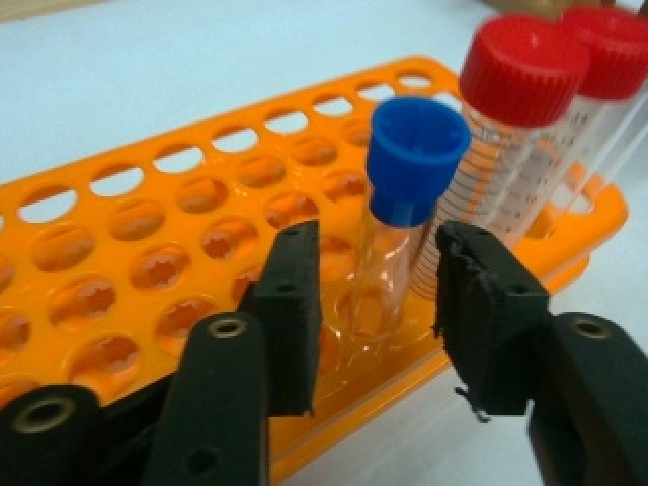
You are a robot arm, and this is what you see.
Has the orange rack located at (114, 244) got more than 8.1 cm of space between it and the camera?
Yes
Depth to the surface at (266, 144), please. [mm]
170 mm
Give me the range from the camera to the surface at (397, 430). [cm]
15.2 cm
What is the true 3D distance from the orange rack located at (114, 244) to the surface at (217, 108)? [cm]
14.9 cm
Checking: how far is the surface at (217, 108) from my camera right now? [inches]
10.4 in
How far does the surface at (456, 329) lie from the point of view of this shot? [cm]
8.6 cm
